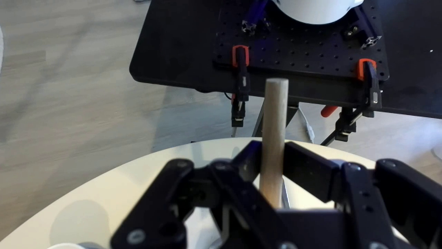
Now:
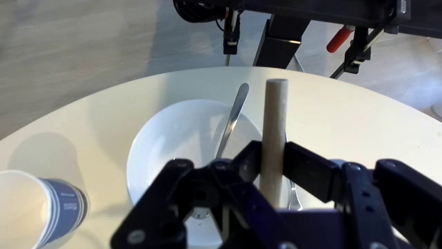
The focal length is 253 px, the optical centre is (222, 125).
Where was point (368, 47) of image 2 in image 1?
[354, 122]
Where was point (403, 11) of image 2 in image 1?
[375, 102]
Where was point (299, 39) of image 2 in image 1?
[297, 105]
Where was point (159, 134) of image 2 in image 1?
hidden
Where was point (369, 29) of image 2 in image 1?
[353, 109]
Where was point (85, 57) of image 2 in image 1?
[102, 110]
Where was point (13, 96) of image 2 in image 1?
[36, 147]
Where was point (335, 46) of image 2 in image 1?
[328, 113]
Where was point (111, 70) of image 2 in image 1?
[126, 121]
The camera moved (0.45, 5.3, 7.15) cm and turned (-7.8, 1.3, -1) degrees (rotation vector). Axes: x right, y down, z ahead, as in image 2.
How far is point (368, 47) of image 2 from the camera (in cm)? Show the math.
Same point in image 1: (354, 122)
Lens distortion: small
Corrected for the turn = (354, 122) rotated by (7.8, -1.3, 1) degrees = (348, 90)
Parallax in y = 90 - 47 = 43 px
Pixels from centre = 90 - 125 = -35 px
Depth = (focal length * move down - pixels from centre * move ahead) / parallax = (253 * 5.3 - (-35) * 7.15) / 43 = (1340.9 - (-250.25)) / 43 = 1591.15 / 43 = 37.0 cm
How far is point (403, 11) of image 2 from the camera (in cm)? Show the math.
Same point in image 1: (375, 102)
Lens distortion: small
Corrected for the turn = (375, 102) rotated by (7.8, -1.3, 1) degrees = (371, 70)
Parallax in y = 70 - 11 = 59 px
Pixels from centre = 70 - 125 = -55 px
Depth = (focal length * move down - pixels from centre * move ahead) / parallax = (253 * 5.3 - (-55) * 7.15) / 59 = (1340.9 - (-393.25)) / 59 = 1734.15 / 59 = 29.4 cm
